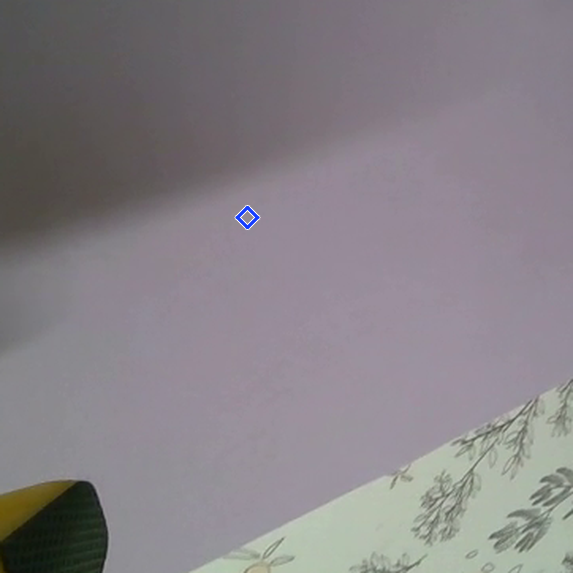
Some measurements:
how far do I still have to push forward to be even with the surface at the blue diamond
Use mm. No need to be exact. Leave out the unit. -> 67
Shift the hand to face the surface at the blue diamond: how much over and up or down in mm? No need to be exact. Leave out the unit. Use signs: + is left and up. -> (29, 22)
